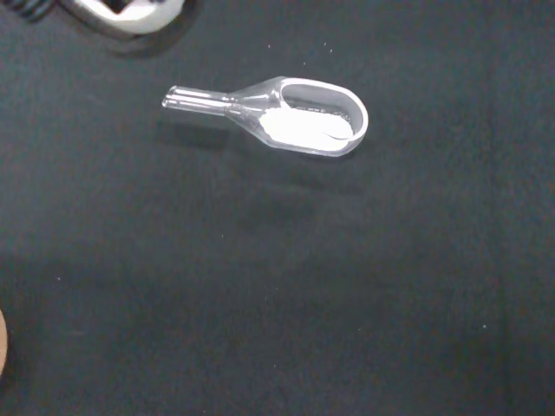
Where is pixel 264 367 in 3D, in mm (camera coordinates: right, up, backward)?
(-6, -66, -221)

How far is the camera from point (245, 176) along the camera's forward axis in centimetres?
26.7

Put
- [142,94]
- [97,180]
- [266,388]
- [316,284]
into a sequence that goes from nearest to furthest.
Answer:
1. [266,388]
2. [316,284]
3. [97,180]
4. [142,94]

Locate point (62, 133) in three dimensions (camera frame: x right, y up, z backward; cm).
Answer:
(-11.5, 4.0, -28.2)

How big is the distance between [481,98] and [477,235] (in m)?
0.084

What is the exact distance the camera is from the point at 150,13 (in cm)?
30.1

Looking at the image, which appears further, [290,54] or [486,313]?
[290,54]

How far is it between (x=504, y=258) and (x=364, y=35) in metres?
0.152

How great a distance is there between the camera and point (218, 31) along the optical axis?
0.316 m

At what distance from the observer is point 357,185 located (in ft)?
0.862

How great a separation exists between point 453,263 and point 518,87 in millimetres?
116

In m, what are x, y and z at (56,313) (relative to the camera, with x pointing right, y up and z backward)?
(-0.098, -0.046, -0.234)

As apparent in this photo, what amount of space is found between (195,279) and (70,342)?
5.8 cm

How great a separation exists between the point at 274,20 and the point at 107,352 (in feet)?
0.689

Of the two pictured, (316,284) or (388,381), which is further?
(316,284)

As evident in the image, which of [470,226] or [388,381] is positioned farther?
[470,226]

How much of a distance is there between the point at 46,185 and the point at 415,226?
18.2cm

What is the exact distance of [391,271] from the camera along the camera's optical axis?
240 mm

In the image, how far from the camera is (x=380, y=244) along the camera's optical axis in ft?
0.810

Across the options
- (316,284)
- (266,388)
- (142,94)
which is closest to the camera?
(266,388)

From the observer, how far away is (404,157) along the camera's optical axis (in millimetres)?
270

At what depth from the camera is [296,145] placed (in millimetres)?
270

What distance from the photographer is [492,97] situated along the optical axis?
0.288 m
